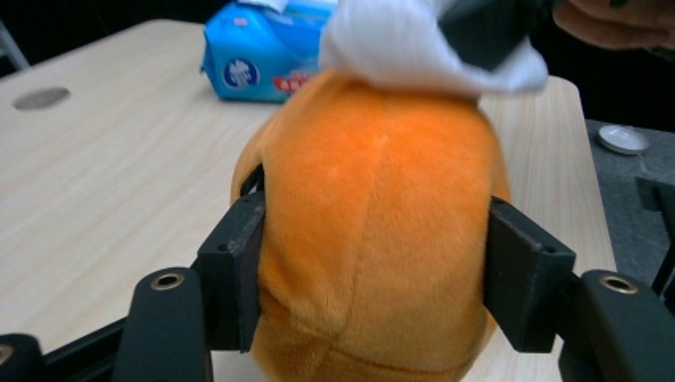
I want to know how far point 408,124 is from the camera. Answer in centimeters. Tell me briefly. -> Point 408,124 sits about 9.3 cm away.
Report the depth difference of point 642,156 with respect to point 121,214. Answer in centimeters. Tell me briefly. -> By about 106.8 cm.
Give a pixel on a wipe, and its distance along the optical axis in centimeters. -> 413,48, 8.4 cm
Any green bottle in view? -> no
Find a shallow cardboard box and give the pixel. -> This image doesn't seem to have a shallow cardboard box in it.
